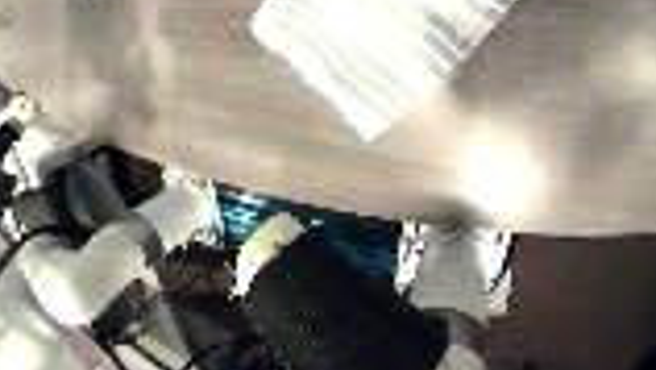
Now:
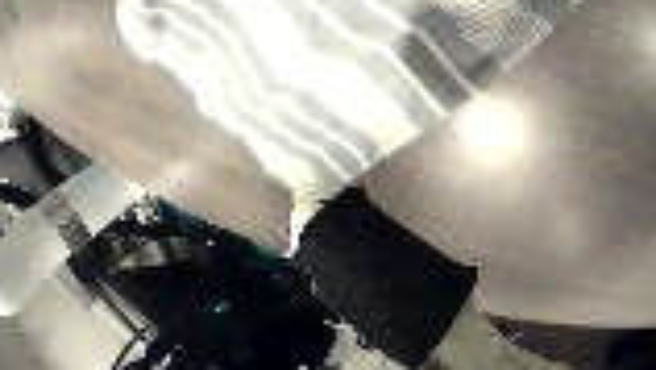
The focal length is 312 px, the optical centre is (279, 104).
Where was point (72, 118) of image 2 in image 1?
[176, 133]
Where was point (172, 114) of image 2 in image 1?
[298, 110]
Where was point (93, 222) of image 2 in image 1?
[167, 238]
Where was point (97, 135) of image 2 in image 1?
[204, 144]
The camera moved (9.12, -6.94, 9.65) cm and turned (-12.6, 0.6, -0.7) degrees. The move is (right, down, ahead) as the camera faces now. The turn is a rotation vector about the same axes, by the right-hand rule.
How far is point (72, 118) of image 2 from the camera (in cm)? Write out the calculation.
Match in image 1: (176, 133)
Lens distortion: too large to triangulate
Depth: about 31.9 cm
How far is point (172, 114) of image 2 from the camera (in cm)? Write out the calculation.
Match in image 1: (298, 110)
Lens distortion: small
Without the rotation = (298, 110) rotated by (12.6, -0.6, 0.7) degrees = (295, 41)
Parallax in x = 295 - 172 = 123 px
Pixels from centre = 295 - 279 = 16 px
Depth = (focal length * move right - pixels from centre * move ahead) / parallax = (312 * 9.12 - 16 * 9.65) / 123 = (2845.44 - 154.4) / 123 = 2691.04 / 123 = 21.9 cm
